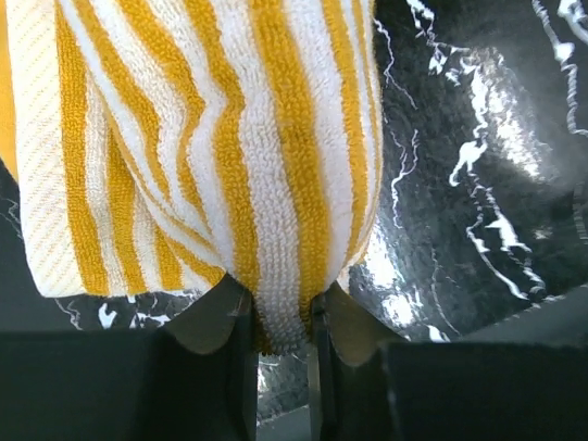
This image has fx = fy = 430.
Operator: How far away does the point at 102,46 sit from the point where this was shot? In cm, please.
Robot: 11.1 centimeters
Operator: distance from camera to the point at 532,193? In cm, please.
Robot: 18.6 centimeters
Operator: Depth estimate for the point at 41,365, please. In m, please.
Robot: 0.033 meters
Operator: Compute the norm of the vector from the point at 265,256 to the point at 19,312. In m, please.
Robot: 0.149 meters
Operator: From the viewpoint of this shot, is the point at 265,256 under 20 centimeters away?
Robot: yes
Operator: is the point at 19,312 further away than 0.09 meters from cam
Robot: yes
